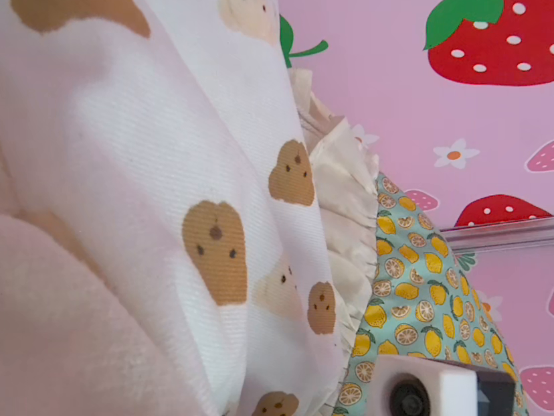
The camera's distance to the spot at pixel (296, 214) comes out to 30.3 cm.
Measured from the camera, the spot at pixel (432, 135) is 70.1 cm away.
In the comparison between the spot at pixel (292, 5) and the spot at pixel (301, 338), the closer to the camera is the spot at pixel (301, 338).
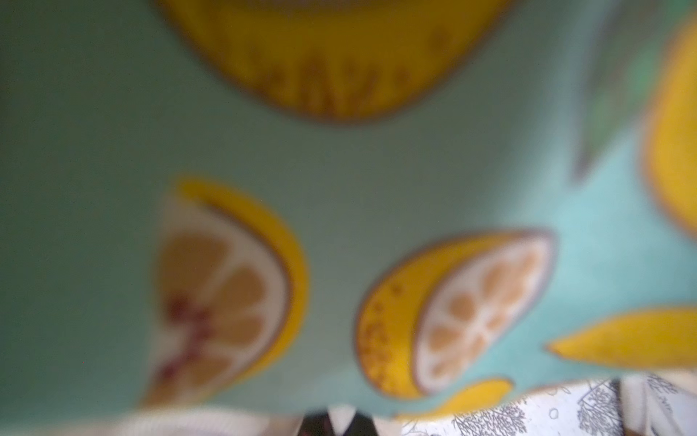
The camera's distance to the spot at pixel (619, 395) comes out to 14.2 cm.
Measured from the camera, the spot at pixel (387, 379) is 7.9 cm away.
In the comparison between the spot at pixel (368, 408) and the spot at pixel (628, 404), the closer to the camera is the spot at pixel (368, 408).
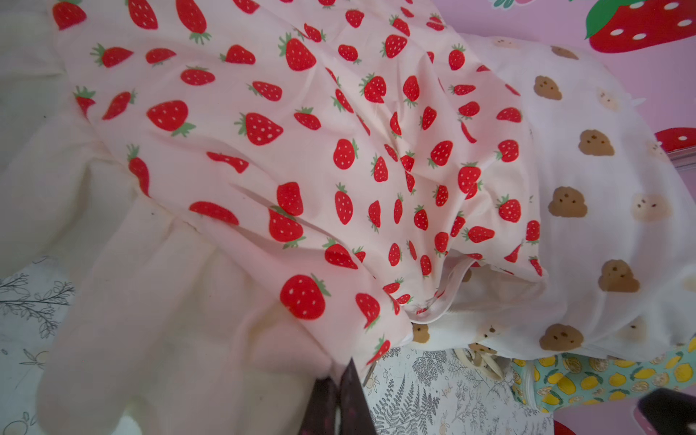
The camera's distance to the spot at pixel (586, 139) comes out to 28.1 cm.
Measured from the camera, the spot at pixel (154, 104) is 10.8 cm away.
In the comparison between the spot at pixel (477, 234) and the spot at pixel (556, 204), the closer to the camera is the spot at pixel (477, 234).
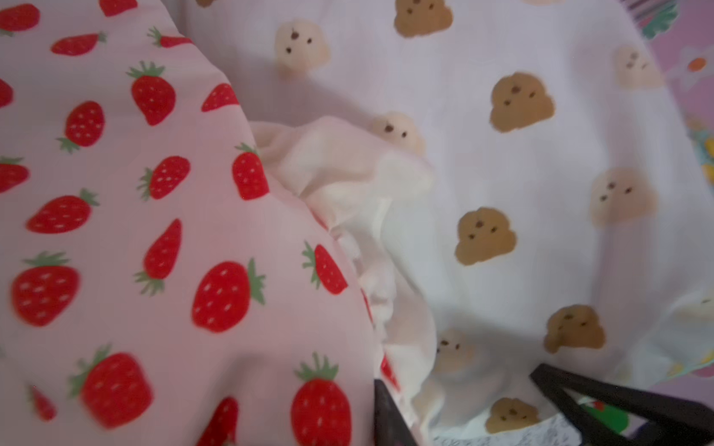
The camera's distance to the spot at pixel (355, 86) comes out to 19.0 cm.
Measured from the camera, the spot at pixel (599, 4) is 20.6 cm away.
In the comparison between the spot at pixel (195, 123) and the spot at pixel (381, 14), the closer to the camera is the spot at pixel (195, 123).
